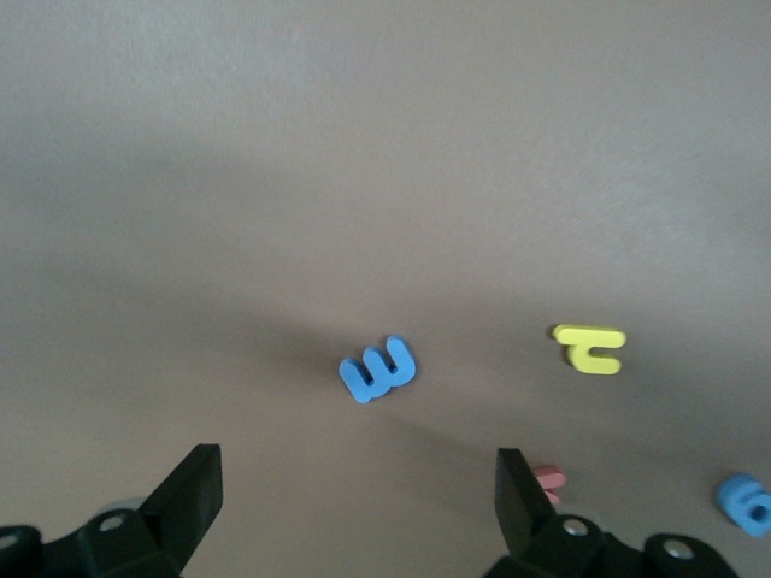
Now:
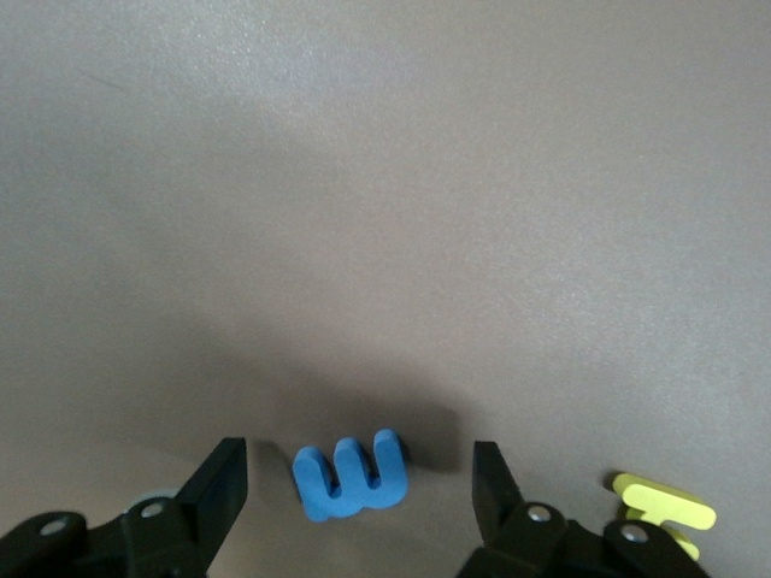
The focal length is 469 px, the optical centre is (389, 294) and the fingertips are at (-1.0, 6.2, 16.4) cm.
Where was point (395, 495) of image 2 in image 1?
[409, 374]
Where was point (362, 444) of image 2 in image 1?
[379, 349]
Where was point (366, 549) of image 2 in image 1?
[402, 414]
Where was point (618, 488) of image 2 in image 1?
[555, 333]
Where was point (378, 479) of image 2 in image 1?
[395, 367]
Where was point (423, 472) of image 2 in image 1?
[425, 354]
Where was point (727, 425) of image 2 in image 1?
[622, 275]
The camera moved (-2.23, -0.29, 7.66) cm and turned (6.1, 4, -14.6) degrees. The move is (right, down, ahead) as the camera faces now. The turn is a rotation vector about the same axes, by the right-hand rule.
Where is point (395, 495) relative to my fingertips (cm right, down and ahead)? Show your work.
Match in image 1: (409, 374)
Lens distortion: small
Without the rotation = (409, 374) rotated by (-6.1, -4, 14.6) degrees = (349, 424)
Parallax in y = 424 - 495 = -71 px
Pixels from centre = 424 - 294 = 130 px
Depth = (focal length * move down - pixels from centre * move ahead) / parallax = (469 * (-0.29) - 130 * 7.66) / (-71) = (-136.01 - 995.8) / (-71) = -1131.81 / (-71) = 15.9 cm
Right of the camera = (x - centre x) * depth / focal length = (395 - 389) * 15.9 / 469 = 0.2 cm
Down from the camera = (y - centre y) * depth / focal length = (495 - 294) * 15.9 / 469 = 6.8 cm
From the fingertips = (right, down, depth) - fingertips = (0.2, 6.8, 15.9) - (-1.0, 6.2, 16.4) = (1.2, 0.6, -0.5) cm
Between the fingers? yes
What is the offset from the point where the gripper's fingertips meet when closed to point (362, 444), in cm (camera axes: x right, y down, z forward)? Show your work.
Match in image 1: (379, 349)
Lens distortion: small
Without the rotation = (379, 349) rotated by (-6.1, -4, 14.6) degrees = (326, 392)
Parallax in y = 392 - 444 = -52 px
Pixels from centre = 392 - 294 = 98 px
Depth = (focal length * move down - pixels from centre * move ahead) / parallax = (469 * (-0.29) - 98 * 7.66) / (-52) = (-136.01 - 750.68) / (-52) = -886.69 / (-52) = 17.1 cm
Right of the camera = (x - centre x) * depth / focal length = (362 - 389) * 17.1 / 469 = -1.0 cm
Down from the camera = (y - centre y) * depth / focal length = (444 - 294) * 17.1 / 469 = 5.5 cm
From the fingertips = (right, down, depth) - fingertips = (-1.0, 5.5, 17.1) - (-1.0, 6.2, 16.4) = (0.0, -0.7, 0.7) cm
Between the fingers? maybe
